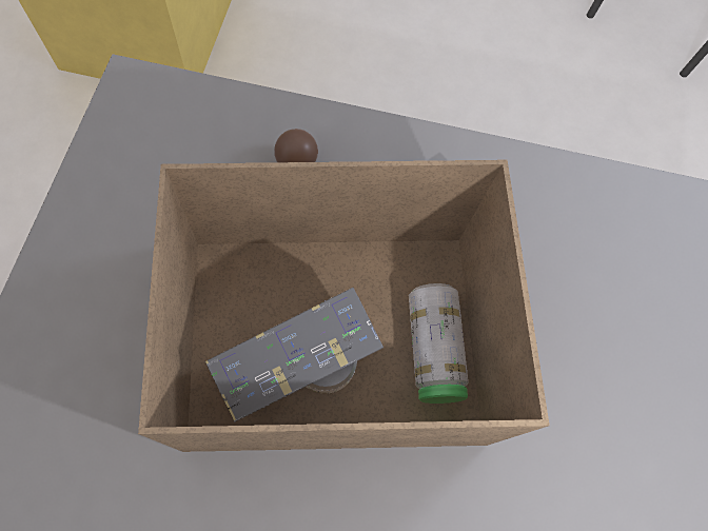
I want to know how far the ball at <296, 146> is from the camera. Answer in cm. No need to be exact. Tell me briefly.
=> About 88 cm.
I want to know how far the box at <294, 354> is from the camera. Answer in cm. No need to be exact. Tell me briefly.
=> About 70 cm.
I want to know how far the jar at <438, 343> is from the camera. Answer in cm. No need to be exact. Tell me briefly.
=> About 78 cm.
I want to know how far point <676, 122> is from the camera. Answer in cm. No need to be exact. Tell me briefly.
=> About 207 cm.
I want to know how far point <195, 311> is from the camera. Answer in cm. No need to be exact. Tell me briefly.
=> About 84 cm.
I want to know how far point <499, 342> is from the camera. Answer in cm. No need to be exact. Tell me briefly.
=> About 73 cm.
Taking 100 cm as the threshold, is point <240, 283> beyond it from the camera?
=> no
